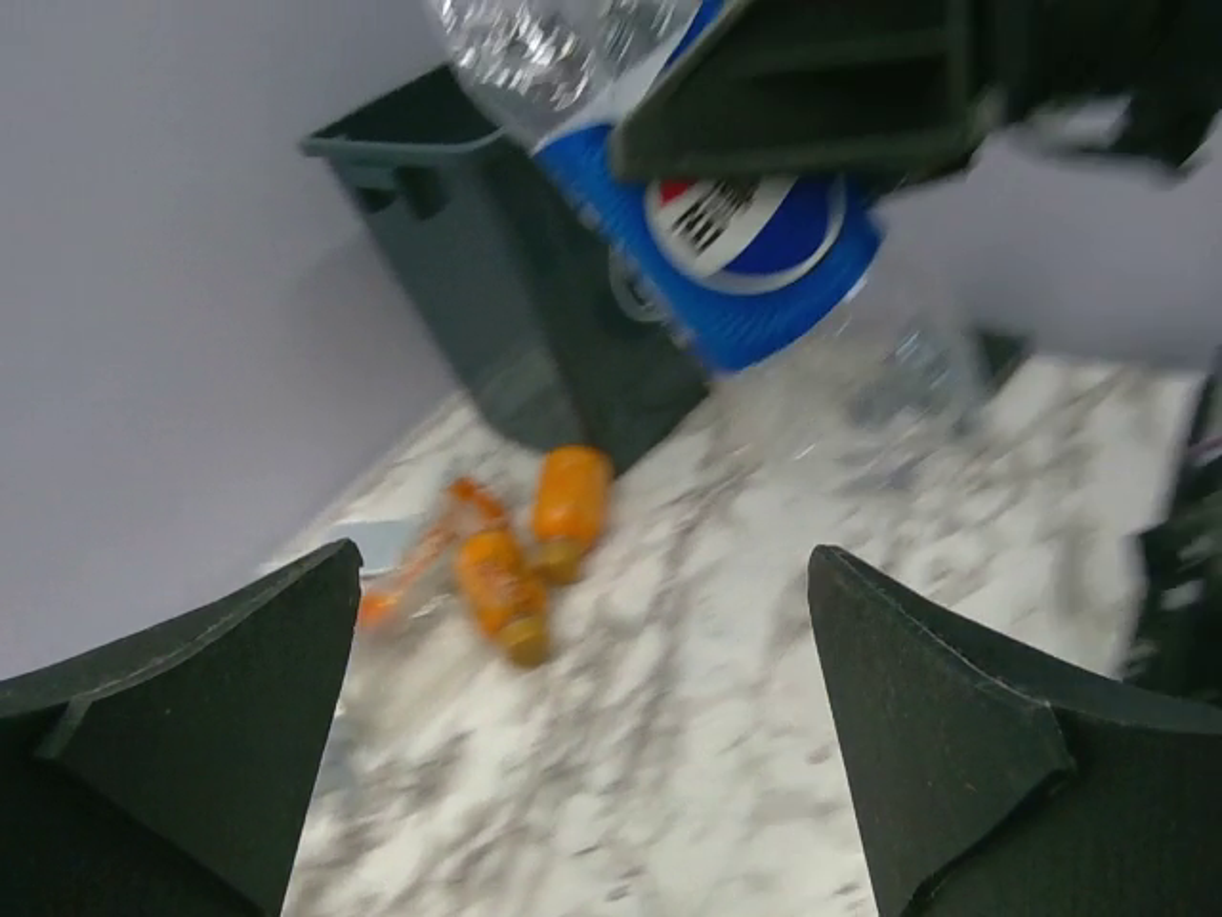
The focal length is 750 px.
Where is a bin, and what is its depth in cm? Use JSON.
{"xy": [558, 348], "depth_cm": 60.4}
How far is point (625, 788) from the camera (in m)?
0.50
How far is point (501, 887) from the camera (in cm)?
47.1
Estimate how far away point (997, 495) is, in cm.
59.4
